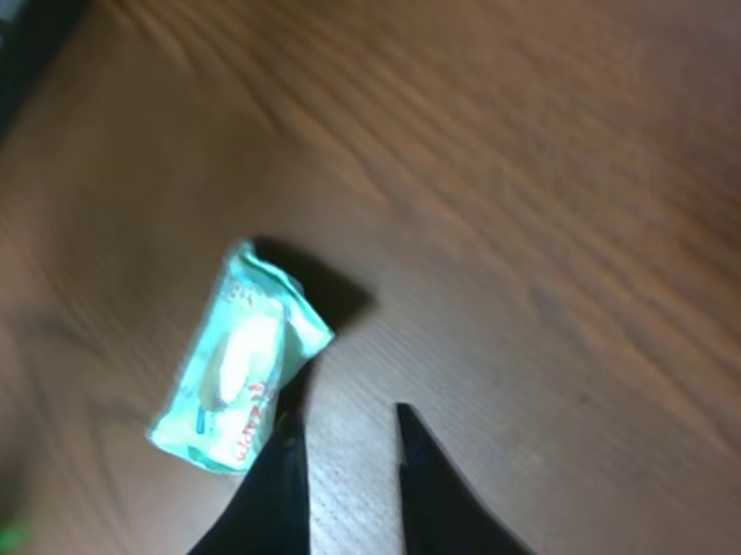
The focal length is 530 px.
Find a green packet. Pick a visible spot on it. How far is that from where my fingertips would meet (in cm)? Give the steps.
Where the fingertips would meet: at (334, 453), depth ≈ 9.5 cm
Green packet: at (265, 333), depth ≈ 26.8 cm
Ahead = object depth - fingertip depth = 26.8 - 9.5 = 17.3 cm
Right of the fingertips ≈ -3.5 cm
Down from the fingertips ≈ 0.3 cm
Distance = √(ahead² + right² + down²) = √(17.3² + (-3.5)² + 0.3²) = 17.7 cm
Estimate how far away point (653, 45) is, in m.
0.24
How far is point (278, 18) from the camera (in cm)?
31.6
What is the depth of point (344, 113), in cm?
29.5
